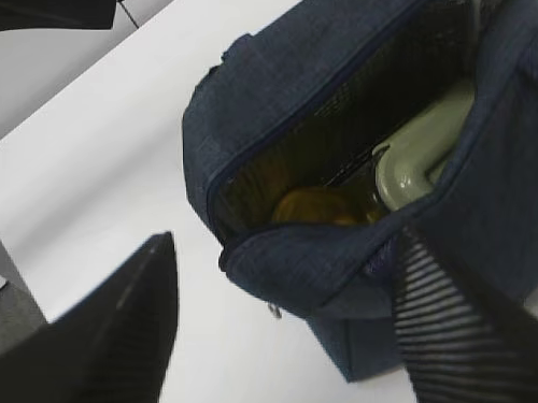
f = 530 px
claw tip to the bag @ column 514, row 168 distance: 141 millimeters
